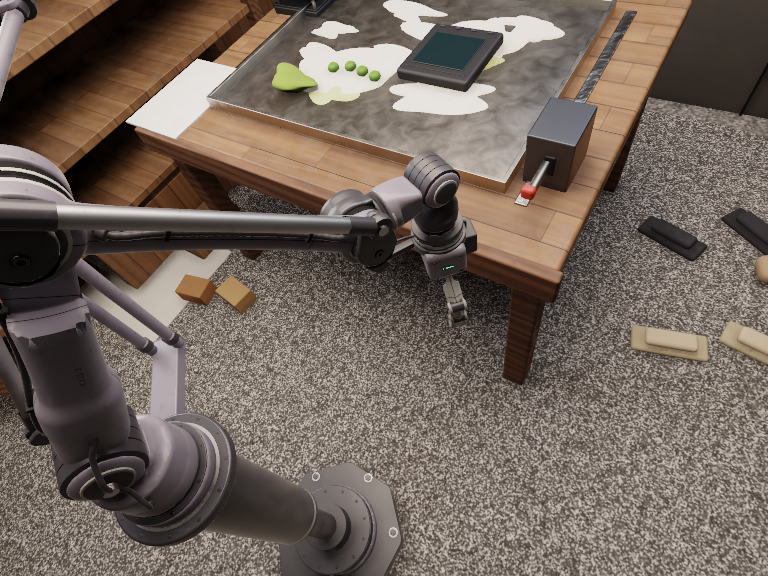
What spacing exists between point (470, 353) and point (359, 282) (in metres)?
0.526

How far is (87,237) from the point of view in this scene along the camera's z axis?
1.009ft

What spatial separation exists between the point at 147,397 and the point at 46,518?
476 millimetres

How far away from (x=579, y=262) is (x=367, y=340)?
2.741 feet

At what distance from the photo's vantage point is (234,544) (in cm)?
140.4

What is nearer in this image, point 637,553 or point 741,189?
point 637,553

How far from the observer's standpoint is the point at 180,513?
0.570 metres

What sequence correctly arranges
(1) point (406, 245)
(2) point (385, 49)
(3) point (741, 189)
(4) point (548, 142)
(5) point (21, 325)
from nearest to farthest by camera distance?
(5) point (21, 325)
(1) point (406, 245)
(4) point (548, 142)
(2) point (385, 49)
(3) point (741, 189)

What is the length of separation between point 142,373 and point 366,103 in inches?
52.26

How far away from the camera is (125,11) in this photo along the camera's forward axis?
6.689ft

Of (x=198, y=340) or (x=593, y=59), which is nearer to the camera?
(x=593, y=59)

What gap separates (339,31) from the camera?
150.6cm

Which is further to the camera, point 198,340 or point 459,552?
point 198,340

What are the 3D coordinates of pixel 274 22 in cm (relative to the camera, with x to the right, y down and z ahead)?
(-38.9, -94.3, 163.8)

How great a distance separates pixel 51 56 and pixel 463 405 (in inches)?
83.21

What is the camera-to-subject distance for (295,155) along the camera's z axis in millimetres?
1234

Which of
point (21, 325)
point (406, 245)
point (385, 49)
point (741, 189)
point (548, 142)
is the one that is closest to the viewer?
point (21, 325)

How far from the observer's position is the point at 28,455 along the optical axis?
66.53 inches

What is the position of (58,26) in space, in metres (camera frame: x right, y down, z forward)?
(-1.003, -0.806, 1.420)

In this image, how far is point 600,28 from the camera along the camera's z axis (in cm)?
124.0

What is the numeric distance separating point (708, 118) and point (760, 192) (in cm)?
43.5

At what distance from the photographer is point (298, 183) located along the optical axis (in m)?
1.174

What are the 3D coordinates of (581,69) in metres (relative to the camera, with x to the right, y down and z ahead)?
(0.519, -0.575, 1.213)
